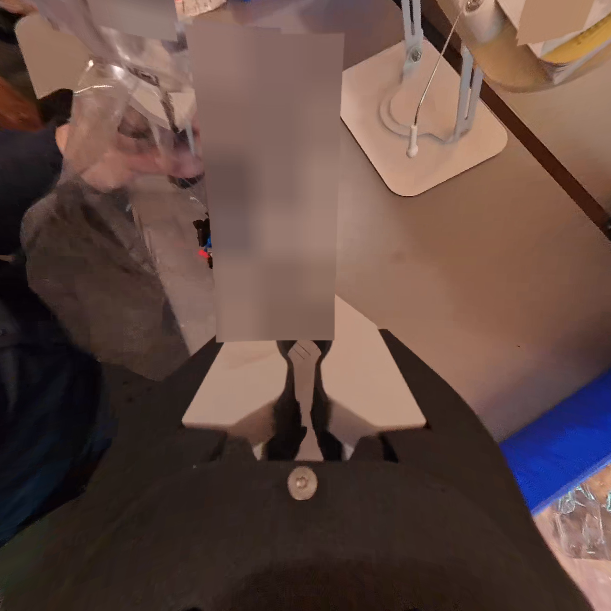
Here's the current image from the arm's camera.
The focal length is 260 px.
[request] Which is the closer of the two, point column 85, row 178 or point column 547, row 450?
[reply] point column 547, row 450
[request] Does point column 306, row 5 appear deeper in the image than point column 68, row 291? Return a boolean.
[reply] true
[request] Say which is more distant from the camera: point column 48, row 342 or point column 459, row 12.
[reply] point column 48, row 342
[request] What's the z-distance of point column 0, row 51 from the camera in inches? Number only.
[reply] 61.5
[request] I want to know how far point column 547, row 450 is from point column 85, row 178. Report lengths in inches. Number only.
[reply] 20.7
